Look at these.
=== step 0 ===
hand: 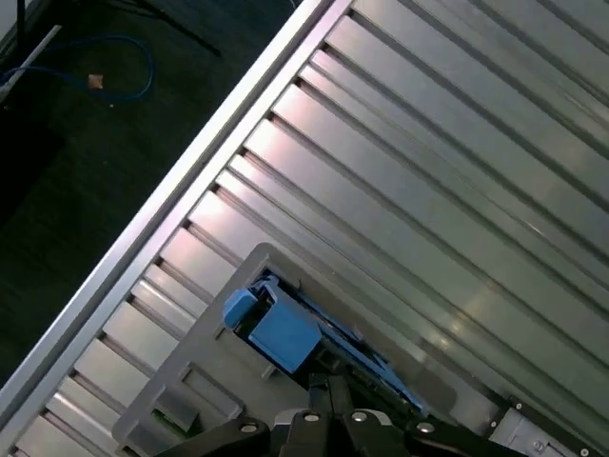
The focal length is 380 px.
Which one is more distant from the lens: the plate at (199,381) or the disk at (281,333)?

the plate

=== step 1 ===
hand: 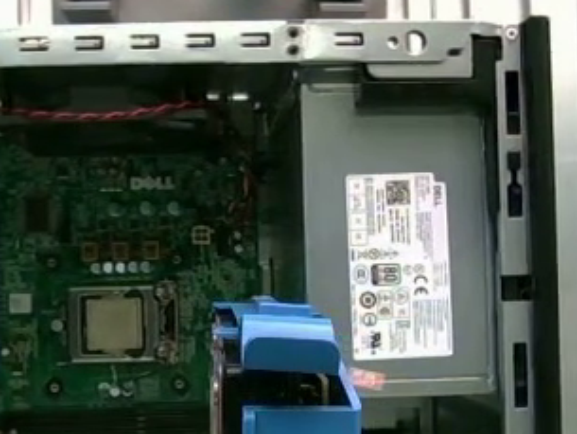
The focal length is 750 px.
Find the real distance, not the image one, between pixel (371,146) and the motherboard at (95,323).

~20.7 centimeters

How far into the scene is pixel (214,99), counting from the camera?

~35.2 centimeters

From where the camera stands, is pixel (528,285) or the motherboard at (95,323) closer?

pixel (528,285)

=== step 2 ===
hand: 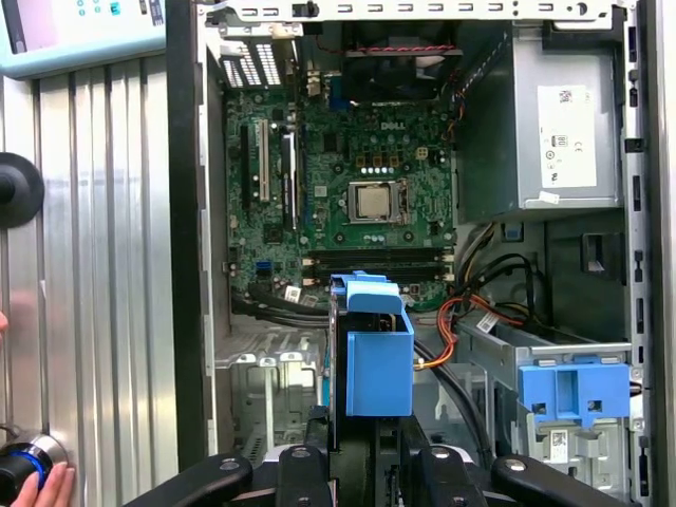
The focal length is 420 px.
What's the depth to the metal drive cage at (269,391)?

~31.5 centimeters

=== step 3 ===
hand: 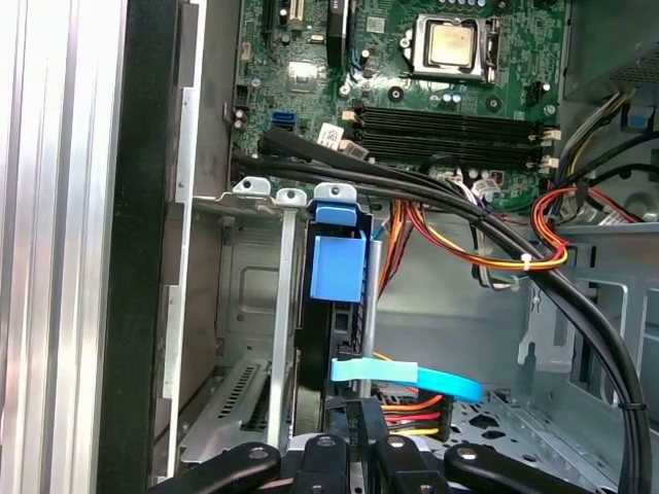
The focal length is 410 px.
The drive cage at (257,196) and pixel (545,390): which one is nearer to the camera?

the drive cage at (257,196)

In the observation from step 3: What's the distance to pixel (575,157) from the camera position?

~30.3 centimeters

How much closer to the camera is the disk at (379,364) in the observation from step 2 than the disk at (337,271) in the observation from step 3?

4.3 centimeters

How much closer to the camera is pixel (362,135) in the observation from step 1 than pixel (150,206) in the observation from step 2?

13.9 centimeters

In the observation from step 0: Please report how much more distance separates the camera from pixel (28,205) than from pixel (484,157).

~77.3 centimeters

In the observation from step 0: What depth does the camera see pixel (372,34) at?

~33.5 centimeters

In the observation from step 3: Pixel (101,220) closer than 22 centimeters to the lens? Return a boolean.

false

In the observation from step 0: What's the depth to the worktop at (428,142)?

~33.2 centimeters

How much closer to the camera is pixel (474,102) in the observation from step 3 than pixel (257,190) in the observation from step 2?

13.9 centimeters

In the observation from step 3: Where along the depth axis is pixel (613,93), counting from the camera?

~30.1 centimeters

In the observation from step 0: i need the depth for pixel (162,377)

~31.0 centimeters

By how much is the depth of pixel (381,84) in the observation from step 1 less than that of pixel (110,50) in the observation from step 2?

12.2 centimeters

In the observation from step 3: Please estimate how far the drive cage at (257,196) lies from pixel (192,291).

~10.0 centimeters

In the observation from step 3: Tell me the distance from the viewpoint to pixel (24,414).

~32.5 centimeters

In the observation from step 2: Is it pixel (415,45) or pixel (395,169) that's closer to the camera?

pixel (415,45)

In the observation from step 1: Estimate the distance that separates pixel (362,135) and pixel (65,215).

~20.5 centimeters

